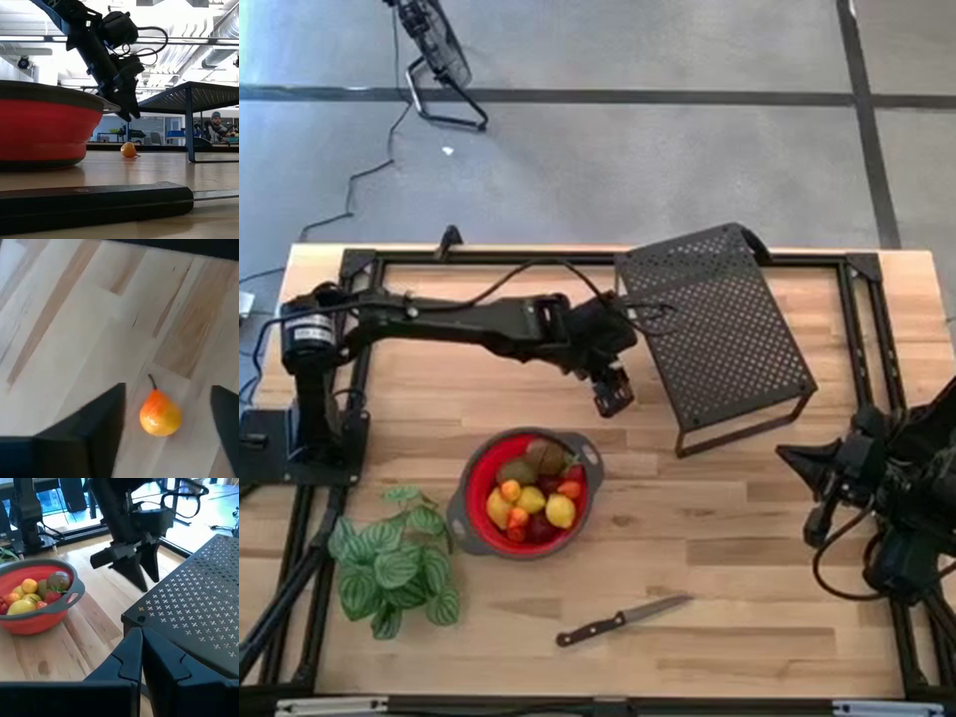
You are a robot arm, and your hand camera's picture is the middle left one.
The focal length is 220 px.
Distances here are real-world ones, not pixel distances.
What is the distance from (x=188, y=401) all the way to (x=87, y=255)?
0.165 m

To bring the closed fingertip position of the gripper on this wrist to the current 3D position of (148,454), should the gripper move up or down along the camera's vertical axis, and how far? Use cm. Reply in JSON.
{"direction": "down", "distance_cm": 5.8}

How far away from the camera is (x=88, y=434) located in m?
0.062

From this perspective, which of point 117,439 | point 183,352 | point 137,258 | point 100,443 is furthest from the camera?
point 137,258

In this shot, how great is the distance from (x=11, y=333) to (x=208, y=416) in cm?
18.4

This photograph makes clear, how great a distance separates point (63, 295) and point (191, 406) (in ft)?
0.493

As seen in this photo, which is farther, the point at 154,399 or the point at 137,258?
the point at 137,258

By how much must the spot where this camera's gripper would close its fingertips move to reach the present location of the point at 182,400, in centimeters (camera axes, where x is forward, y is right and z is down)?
(7.2, 2.8, 1.6)

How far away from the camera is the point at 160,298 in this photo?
199 millimetres

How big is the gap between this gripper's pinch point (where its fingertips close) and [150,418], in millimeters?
58

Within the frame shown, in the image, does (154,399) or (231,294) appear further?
(231,294)

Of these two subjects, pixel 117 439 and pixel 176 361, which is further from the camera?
pixel 176 361

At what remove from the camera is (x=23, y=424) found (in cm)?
18.3

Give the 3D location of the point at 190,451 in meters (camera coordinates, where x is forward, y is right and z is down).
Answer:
(0.170, 0.058, 0.077)

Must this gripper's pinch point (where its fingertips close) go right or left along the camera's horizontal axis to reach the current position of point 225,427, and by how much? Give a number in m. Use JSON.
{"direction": "right", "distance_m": 0.019}

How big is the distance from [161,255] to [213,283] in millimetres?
59

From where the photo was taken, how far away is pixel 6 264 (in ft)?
0.698

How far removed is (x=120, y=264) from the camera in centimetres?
20.8

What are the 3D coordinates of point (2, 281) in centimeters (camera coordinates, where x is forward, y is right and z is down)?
(21.0, -10.4, -6.9)

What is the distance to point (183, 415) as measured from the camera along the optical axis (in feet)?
0.578

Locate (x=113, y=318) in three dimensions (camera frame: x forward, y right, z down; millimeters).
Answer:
(197, -5, -36)

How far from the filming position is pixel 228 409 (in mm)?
83

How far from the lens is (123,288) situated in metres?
0.202

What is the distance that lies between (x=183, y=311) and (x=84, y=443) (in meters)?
0.167

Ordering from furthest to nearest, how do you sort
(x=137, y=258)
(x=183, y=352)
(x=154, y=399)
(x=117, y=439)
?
1. (x=137, y=258)
2. (x=183, y=352)
3. (x=154, y=399)
4. (x=117, y=439)

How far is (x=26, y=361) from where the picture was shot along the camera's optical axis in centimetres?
19.3

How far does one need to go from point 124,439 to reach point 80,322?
0.108 meters
